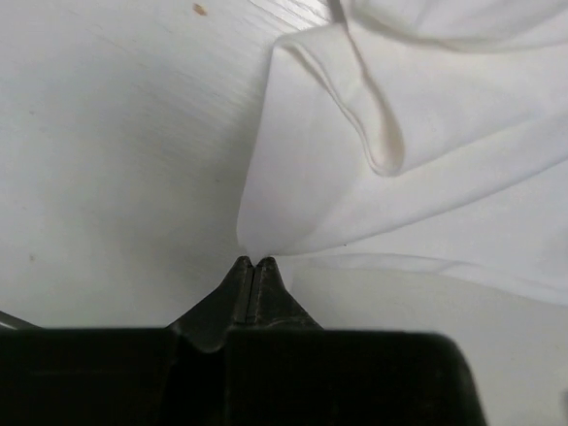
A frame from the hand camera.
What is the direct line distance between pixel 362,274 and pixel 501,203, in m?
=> Around 0.080 meters.
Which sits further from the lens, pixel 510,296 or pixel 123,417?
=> Pixel 510,296.
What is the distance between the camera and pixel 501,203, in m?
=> Around 0.198 meters.
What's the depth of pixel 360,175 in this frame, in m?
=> Around 0.187 meters.
